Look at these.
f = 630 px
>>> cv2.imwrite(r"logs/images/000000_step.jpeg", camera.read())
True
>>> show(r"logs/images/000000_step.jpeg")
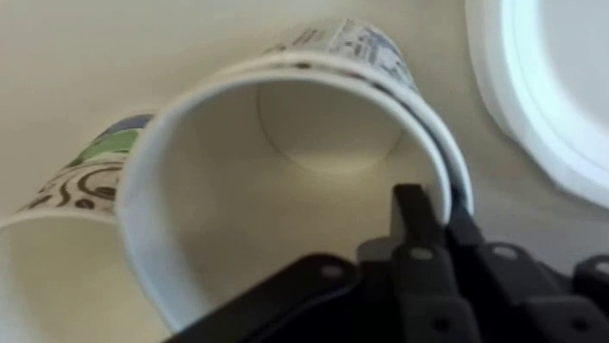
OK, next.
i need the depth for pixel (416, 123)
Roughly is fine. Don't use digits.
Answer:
Fifteen centimetres
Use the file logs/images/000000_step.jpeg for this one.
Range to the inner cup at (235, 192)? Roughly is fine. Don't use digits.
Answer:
Twenty-two centimetres
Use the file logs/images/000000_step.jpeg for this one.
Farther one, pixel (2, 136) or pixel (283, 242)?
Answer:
Pixel (2, 136)
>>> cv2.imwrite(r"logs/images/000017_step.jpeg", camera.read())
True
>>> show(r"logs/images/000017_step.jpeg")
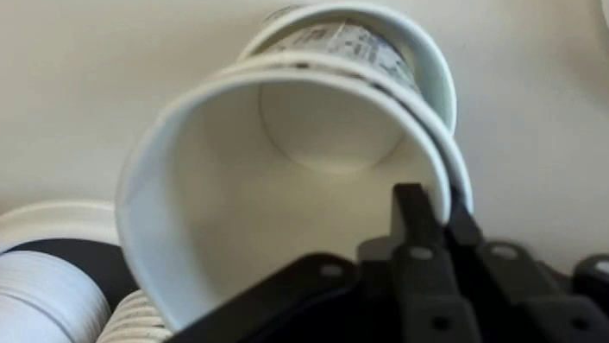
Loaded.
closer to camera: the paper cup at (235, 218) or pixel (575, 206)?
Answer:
The paper cup at (235, 218)
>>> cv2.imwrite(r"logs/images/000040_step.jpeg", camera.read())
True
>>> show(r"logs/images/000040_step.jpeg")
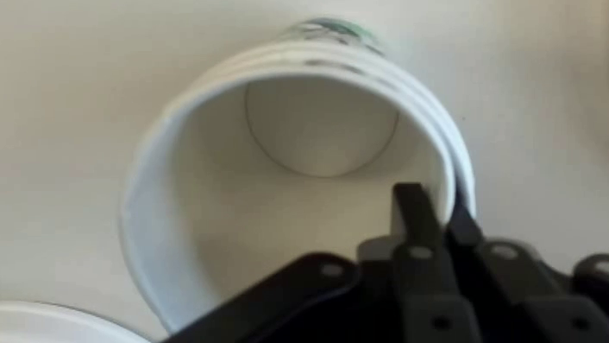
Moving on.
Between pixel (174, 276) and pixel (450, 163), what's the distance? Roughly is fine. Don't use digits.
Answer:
Eight centimetres
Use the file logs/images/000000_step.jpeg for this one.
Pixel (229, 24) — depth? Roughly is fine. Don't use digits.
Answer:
Twenty-seven centimetres
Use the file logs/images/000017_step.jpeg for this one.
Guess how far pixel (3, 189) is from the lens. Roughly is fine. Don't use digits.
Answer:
Forty centimetres
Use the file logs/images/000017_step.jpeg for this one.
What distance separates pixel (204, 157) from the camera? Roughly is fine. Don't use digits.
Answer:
Twenty-one centimetres
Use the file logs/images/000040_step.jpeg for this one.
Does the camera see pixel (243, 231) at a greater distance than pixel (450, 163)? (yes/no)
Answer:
Yes
